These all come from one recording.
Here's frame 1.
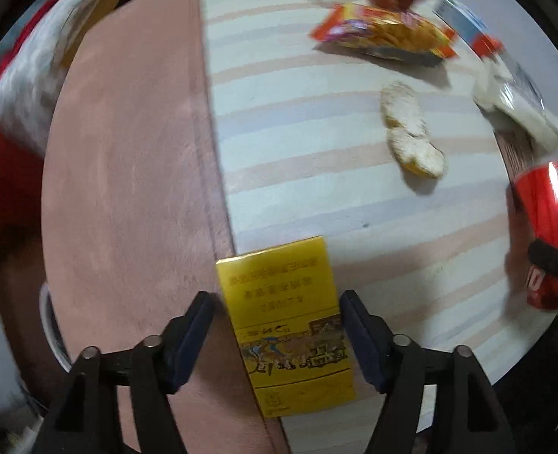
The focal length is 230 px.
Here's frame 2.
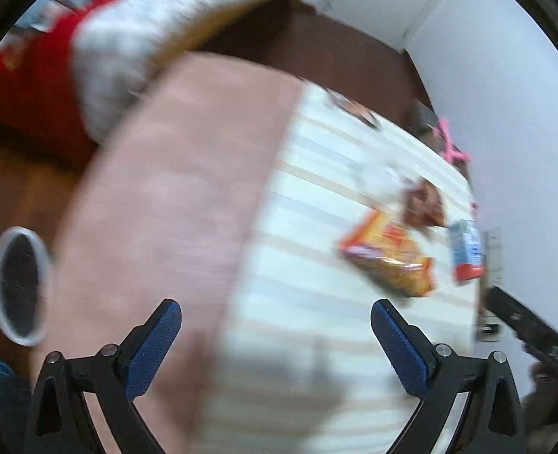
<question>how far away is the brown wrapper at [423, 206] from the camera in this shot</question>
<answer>25.8 centimeters.</answer>
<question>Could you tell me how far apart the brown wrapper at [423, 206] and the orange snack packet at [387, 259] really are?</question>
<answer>10.6 centimeters.</answer>
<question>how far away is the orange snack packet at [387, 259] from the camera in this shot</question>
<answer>21.5 centimeters.</answer>
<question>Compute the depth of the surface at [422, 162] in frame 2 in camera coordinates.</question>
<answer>32.7 centimeters.</answer>
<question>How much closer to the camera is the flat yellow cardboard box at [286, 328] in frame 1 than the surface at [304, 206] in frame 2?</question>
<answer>12.9 centimeters.</answer>
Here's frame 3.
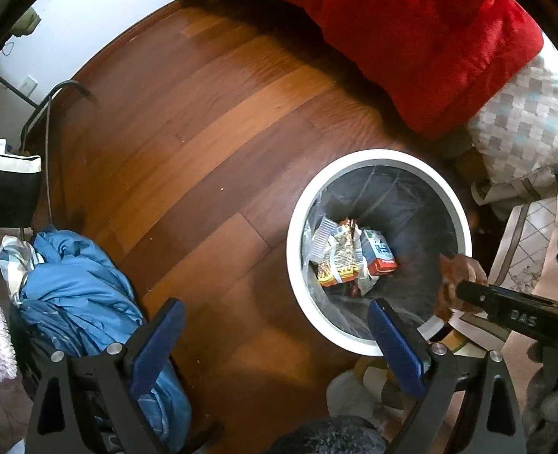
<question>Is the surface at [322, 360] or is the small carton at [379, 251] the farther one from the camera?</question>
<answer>The surface at [322, 360].</answer>
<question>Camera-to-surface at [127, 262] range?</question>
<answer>51.7 centimeters.</answer>
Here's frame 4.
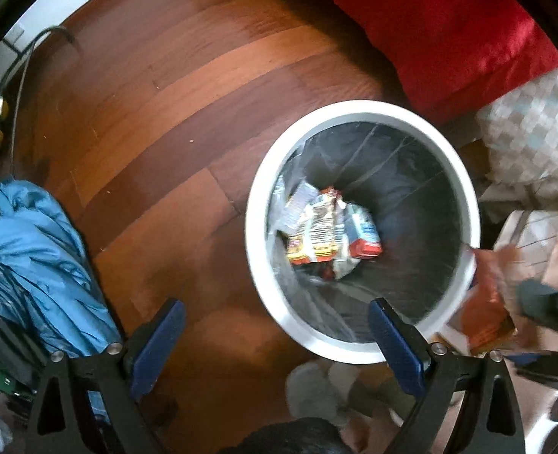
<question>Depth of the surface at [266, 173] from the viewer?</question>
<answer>17.9 centimeters.</answer>
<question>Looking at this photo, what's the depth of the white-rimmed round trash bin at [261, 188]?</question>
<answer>17.8 centimeters.</answer>
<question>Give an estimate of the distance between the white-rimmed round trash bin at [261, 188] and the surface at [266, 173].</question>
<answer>1.2 centimeters.</answer>
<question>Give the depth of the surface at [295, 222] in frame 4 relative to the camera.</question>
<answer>34.3 centimeters.</answer>
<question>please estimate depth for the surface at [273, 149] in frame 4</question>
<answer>18.0 centimeters.</answer>
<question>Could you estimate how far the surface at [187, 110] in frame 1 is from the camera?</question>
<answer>12.1 centimeters.</answer>
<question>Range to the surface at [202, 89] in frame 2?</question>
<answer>25.5 centimeters.</answer>
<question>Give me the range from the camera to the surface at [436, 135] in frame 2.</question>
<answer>81.7 centimeters.</answer>
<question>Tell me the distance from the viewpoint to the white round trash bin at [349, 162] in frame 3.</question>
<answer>26.1 centimeters.</answer>
